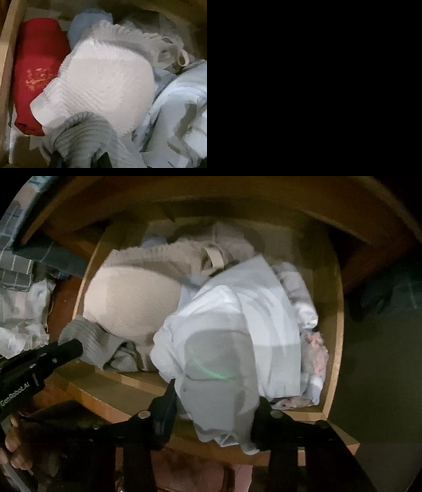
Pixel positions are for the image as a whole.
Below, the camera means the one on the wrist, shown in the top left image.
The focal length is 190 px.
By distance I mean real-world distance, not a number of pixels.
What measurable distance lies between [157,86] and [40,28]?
153 mm

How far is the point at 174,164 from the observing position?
0.629ft

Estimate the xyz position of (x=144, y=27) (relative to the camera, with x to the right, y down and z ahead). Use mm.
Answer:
(59, -81, 260)

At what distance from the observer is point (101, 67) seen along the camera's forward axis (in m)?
0.16

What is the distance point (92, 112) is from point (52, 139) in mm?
41

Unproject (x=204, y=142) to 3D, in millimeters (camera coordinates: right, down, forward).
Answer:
(102, 54, 166)

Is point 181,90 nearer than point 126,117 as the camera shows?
No

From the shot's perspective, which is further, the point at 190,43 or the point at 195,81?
the point at 190,43

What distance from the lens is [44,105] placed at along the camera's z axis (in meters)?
0.15

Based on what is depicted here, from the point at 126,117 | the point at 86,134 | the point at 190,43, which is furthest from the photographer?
the point at 190,43

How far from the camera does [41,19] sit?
0.20 m

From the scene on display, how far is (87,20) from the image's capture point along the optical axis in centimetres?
22.8

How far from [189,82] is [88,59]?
0.465 feet

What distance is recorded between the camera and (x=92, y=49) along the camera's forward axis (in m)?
0.16

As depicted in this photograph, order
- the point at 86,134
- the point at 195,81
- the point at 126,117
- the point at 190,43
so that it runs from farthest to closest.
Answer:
1. the point at 190,43
2. the point at 195,81
3. the point at 126,117
4. the point at 86,134

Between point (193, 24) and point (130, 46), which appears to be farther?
point (193, 24)

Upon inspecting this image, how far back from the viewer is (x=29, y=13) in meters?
0.25

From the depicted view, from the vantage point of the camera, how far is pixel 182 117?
21.0cm

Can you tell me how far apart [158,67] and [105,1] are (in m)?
0.14

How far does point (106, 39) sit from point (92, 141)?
9.1 centimetres

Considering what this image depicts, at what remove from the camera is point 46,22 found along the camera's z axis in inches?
7.99

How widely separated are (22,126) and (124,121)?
0.355 ft

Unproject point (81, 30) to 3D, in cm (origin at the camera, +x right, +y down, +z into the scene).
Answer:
(-2.6, -6.5, 22.5)
